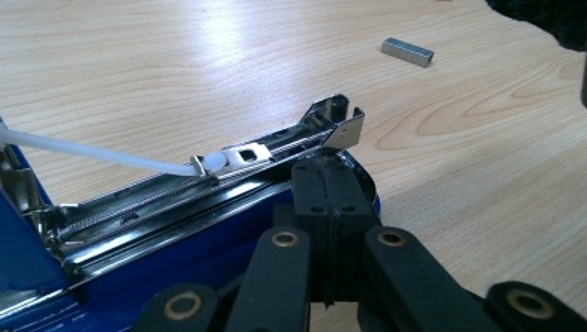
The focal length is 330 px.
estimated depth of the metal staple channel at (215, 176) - 0.10 metres
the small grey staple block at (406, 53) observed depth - 0.24 metres
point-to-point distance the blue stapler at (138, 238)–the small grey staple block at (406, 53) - 0.22 metres
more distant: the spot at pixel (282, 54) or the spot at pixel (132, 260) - the spot at pixel (282, 54)
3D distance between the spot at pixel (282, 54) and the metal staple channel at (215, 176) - 0.16 metres
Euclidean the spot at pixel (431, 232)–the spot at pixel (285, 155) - 0.07 metres
